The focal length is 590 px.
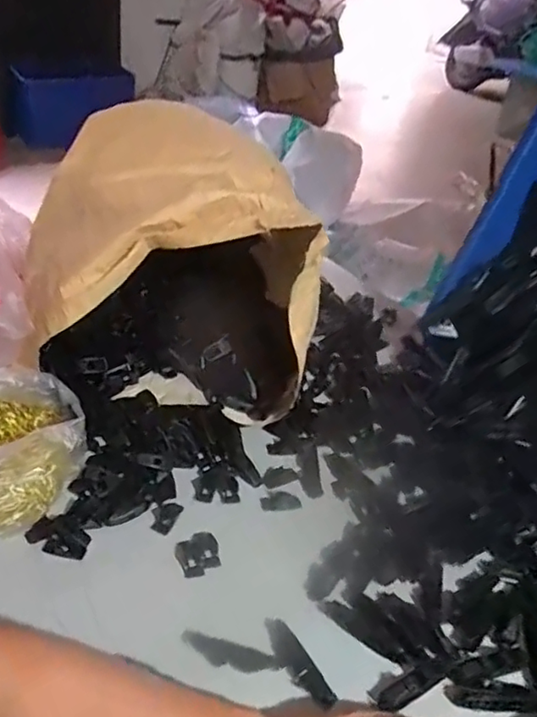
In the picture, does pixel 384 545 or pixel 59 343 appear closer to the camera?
pixel 384 545

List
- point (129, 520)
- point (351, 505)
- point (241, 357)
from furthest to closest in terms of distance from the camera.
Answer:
point (241, 357) → point (351, 505) → point (129, 520)

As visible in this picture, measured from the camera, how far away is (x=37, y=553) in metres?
0.54

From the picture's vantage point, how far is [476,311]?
86.9 cm

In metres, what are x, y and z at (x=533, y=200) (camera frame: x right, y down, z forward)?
(0.354, -0.209, 0.885)

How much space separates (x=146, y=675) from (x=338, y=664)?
0.18 meters

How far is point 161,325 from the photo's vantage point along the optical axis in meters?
0.73

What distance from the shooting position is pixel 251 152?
2.689 feet

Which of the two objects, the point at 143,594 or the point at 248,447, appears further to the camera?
the point at 248,447

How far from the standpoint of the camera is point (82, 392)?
70.2cm

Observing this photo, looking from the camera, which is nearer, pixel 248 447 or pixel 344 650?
pixel 344 650

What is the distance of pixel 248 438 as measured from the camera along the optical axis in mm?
714

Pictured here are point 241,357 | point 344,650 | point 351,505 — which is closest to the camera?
point 344,650

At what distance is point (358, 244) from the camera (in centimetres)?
213.7

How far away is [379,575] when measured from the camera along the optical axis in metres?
0.59

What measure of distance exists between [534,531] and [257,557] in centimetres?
30.0

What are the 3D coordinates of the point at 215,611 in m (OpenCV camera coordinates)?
(-0.049, 0.237, 0.526)

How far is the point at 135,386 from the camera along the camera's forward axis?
718 millimetres

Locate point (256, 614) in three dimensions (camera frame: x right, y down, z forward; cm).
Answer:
(-1.1, 24.1, 53.0)

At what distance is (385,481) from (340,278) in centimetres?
46.0

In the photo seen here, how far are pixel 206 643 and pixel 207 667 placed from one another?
0.02 m

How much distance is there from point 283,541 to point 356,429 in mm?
209

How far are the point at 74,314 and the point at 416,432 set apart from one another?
1.473ft
